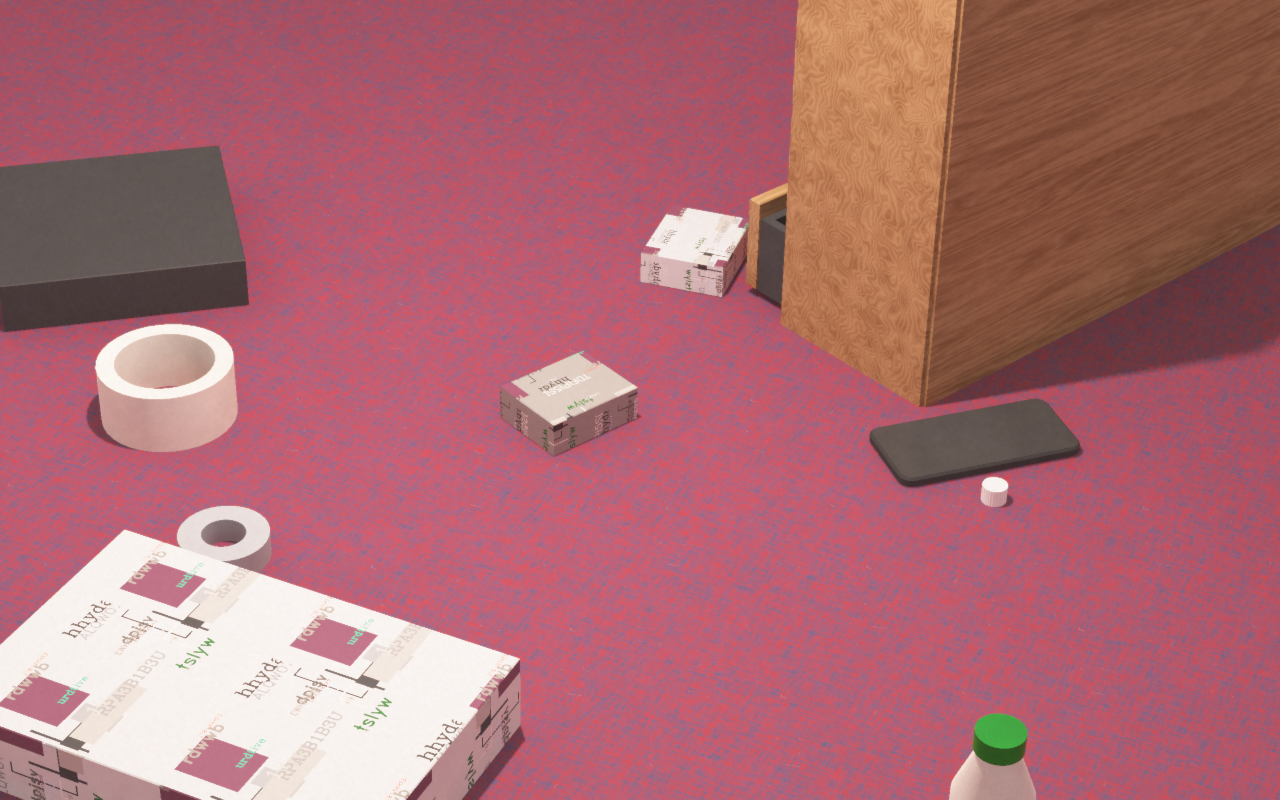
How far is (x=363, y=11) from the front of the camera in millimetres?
2594

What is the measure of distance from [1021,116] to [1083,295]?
222 mm

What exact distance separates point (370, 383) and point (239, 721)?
47.0cm

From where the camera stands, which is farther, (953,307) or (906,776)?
(953,307)

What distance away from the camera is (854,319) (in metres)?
2.056

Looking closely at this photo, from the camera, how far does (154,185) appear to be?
2213mm

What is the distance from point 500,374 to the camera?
2063 mm

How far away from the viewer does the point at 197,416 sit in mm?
1960

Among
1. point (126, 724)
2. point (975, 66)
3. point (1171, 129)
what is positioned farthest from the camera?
point (1171, 129)

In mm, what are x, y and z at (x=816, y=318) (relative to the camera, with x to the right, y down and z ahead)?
(141, -65, 2092)

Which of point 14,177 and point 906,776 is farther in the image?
point 14,177

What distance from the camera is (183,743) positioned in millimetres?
1614

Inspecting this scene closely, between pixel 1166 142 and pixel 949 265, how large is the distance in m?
0.250

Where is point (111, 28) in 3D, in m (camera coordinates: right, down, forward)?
(-0.514, -0.361, 2.554)

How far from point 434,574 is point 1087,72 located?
62.2cm

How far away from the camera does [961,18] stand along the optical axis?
6.069ft

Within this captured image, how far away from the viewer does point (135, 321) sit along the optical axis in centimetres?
211.7
